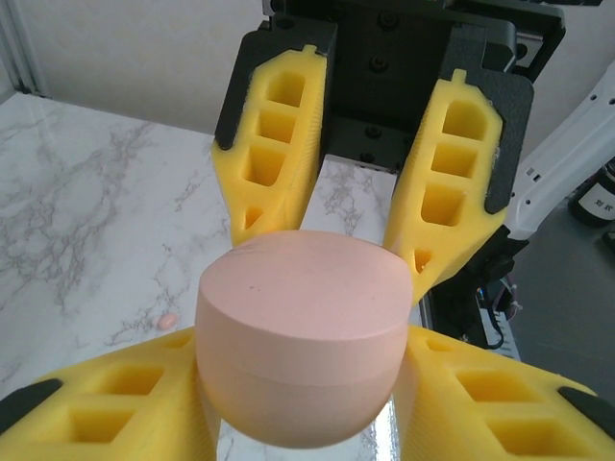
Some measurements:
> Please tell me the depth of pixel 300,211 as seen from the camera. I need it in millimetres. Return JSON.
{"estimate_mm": 121}
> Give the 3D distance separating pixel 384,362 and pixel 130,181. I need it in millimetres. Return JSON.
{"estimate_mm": 589}
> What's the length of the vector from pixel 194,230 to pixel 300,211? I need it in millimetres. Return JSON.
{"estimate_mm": 440}
